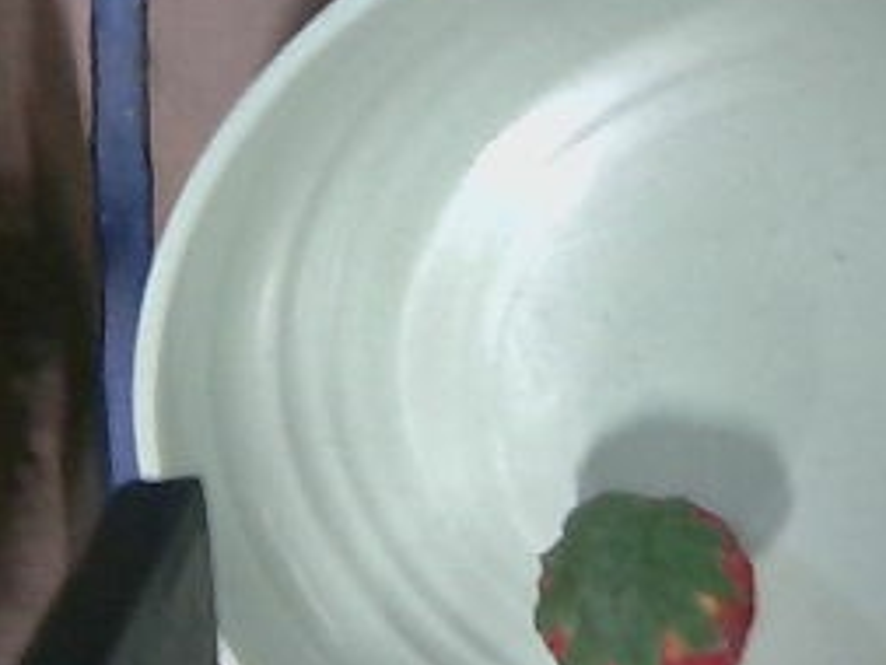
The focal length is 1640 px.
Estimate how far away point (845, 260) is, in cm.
21.3
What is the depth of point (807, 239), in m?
0.21
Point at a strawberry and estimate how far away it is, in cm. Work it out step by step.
Position in the image: (642, 579)
Endpoints: (537, 607), (754, 607)
Size in pixels = 754 - 537 = 217 px
Actual size: about 3.1 cm
Depth = focal length * actual size / size in pixels = 1640 * 3.1 / 217 = 23.4 cm
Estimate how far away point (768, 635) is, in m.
0.25
